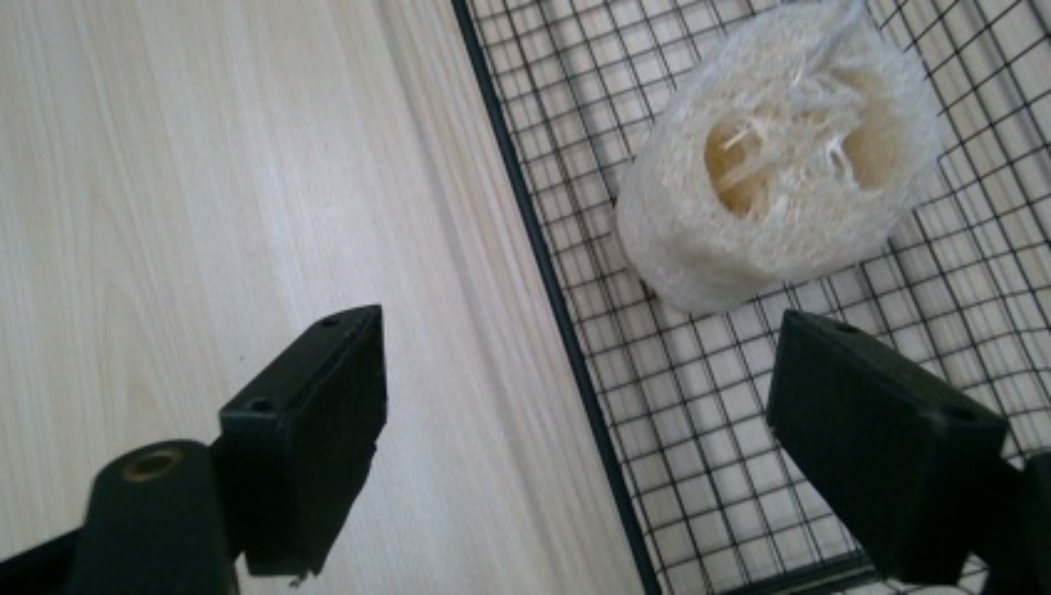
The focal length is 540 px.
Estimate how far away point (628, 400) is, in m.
0.197
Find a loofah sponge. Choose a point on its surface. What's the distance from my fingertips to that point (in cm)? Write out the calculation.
Where the fingertips would meet: pixel (567, 328), depth ≈ 11.2 cm
Loofah sponge: pixel (774, 179), depth ≈ 12.4 cm
Forward = object depth - fingertip depth = 12.4 - 11.2 = 1.2 cm
Right of the fingertips ≈ 4.9 cm
Down from the fingertips ≈ -3.4 cm
Distance = √(forward² + right² + down²) = √(1.2² + 4.9² + (-3.4)²) = 6.1 cm
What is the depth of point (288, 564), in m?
0.069
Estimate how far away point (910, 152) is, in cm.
12.0
